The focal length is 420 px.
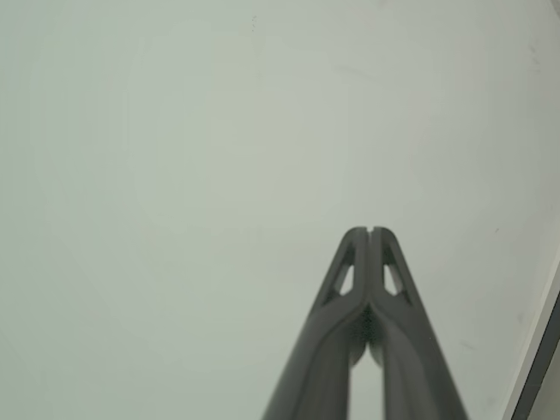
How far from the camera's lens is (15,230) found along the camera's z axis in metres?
0.796

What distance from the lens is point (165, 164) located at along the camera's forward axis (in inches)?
27.92

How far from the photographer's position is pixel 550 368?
2.639ft

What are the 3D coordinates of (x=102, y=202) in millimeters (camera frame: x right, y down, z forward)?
(-284, -11, 755)

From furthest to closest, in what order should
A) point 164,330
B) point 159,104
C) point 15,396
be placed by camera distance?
point 15,396
point 164,330
point 159,104

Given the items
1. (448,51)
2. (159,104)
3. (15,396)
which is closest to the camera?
(448,51)

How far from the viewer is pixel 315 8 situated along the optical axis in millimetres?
571

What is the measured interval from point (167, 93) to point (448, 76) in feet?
1.357

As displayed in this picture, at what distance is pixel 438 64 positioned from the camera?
0.578 meters

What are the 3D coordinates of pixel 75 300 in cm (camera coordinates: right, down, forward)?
(-37.2, 16.8, 85.8)

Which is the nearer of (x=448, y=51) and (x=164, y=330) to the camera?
(x=448, y=51)

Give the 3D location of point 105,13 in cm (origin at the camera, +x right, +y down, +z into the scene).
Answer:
(-23.1, -26.4, 61.6)

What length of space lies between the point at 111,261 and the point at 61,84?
1.001ft

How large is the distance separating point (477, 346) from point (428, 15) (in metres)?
0.654

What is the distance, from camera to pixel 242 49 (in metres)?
0.612

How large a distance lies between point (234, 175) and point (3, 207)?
385 mm

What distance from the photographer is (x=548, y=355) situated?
79.3 centimetres

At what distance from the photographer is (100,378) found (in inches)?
37.44

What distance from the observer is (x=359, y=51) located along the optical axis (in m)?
0.587

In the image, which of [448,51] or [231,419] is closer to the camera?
[448,51]

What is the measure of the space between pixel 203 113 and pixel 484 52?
42.6 cm

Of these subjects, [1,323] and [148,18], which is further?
[1,323]

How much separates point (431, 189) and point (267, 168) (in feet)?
0.891
